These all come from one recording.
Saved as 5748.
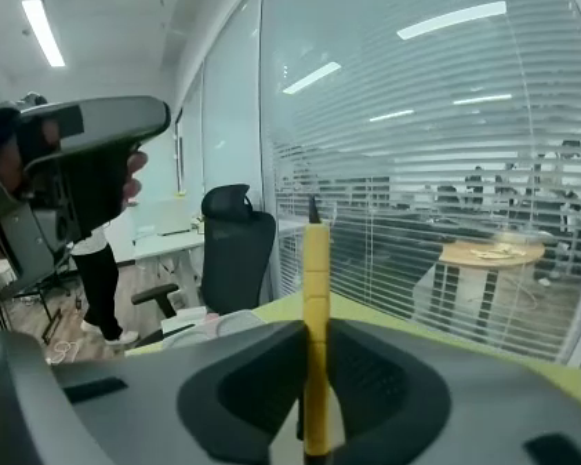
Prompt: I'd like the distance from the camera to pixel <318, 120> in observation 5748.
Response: 0.594 m

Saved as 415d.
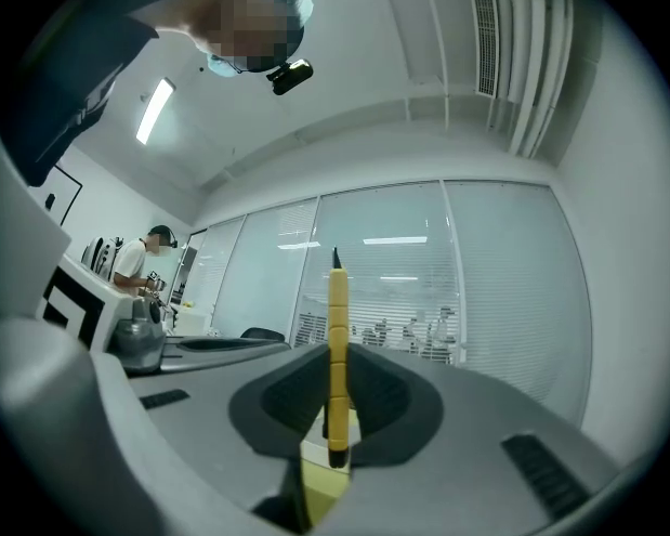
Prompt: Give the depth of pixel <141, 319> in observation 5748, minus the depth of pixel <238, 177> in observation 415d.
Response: -0.729 m

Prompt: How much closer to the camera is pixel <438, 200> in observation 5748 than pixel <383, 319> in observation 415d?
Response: 0.535 m

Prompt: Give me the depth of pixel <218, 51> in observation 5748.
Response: 1.209 m

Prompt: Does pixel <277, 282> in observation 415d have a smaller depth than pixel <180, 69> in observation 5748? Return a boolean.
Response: true

